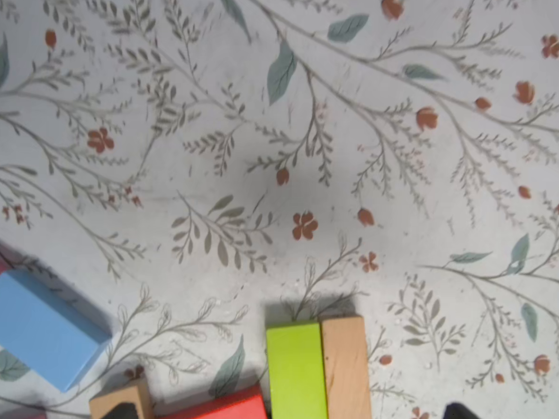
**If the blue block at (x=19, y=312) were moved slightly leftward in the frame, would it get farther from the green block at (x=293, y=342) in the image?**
yes

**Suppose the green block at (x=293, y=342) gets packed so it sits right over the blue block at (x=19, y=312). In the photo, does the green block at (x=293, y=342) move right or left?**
left

